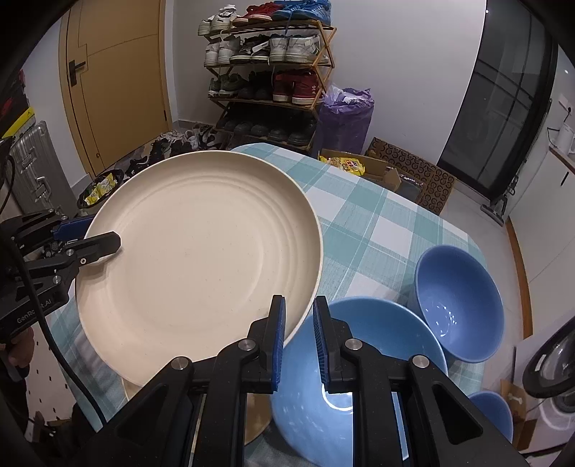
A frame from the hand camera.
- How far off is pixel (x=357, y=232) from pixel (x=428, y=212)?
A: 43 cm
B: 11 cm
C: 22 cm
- C
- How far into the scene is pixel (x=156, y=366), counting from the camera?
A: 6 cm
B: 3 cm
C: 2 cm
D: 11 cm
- D
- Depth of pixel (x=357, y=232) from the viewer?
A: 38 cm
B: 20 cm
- A
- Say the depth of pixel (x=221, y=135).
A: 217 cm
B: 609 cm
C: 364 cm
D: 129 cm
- D
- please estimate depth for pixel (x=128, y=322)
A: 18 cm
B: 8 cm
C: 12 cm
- C
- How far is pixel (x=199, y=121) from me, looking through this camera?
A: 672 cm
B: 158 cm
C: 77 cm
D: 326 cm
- B
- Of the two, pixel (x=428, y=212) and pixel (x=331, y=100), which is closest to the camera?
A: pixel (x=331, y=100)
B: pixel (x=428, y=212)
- B
